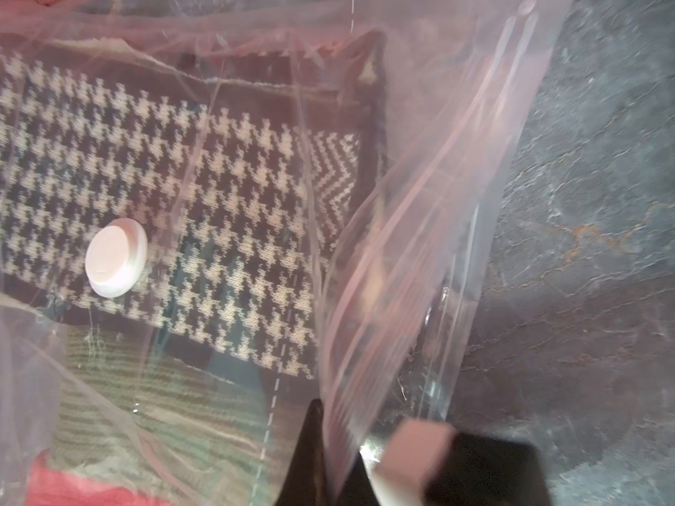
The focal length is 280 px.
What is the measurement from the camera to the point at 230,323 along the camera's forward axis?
0.196 meters

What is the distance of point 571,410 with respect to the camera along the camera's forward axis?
0.684 ft

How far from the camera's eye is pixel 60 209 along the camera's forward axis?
20.8cm

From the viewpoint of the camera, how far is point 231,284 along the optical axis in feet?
0.645

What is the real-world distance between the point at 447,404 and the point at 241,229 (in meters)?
0.193

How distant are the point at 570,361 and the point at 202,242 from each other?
0.901 ft

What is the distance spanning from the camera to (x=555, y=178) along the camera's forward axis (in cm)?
21.2

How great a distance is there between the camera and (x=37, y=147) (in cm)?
21.5

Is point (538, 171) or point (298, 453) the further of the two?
point (538, 171)

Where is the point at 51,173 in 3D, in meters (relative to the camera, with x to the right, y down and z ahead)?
(-0.222, -0.057, 0.210)

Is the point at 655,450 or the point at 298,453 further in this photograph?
the point at 655,450

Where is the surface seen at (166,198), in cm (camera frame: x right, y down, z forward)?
(-12.5, -3.7, 20.2)

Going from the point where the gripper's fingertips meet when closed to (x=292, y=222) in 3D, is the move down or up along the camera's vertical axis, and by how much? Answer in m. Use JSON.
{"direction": "up", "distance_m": 0.069}

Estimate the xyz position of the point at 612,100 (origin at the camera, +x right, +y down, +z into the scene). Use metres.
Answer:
(0.198, -0.103, 0.210)

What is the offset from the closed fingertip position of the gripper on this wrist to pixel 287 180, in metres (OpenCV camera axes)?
(-0.032, -0.096, 0.098)

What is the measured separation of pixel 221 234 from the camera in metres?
0.198

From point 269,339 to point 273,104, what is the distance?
0.504 ft

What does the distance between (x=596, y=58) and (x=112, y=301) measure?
39.1 cm

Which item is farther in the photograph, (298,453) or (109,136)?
(109,136)

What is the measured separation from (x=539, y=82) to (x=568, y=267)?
0.130 meters

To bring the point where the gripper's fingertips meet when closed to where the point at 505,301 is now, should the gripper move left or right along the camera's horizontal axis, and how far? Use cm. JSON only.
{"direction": "right", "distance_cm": 12.7}

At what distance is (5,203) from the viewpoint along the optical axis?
211mm

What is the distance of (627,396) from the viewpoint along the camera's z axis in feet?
0.673

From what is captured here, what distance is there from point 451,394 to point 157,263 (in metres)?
0.235

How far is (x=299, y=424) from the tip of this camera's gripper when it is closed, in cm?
12.5
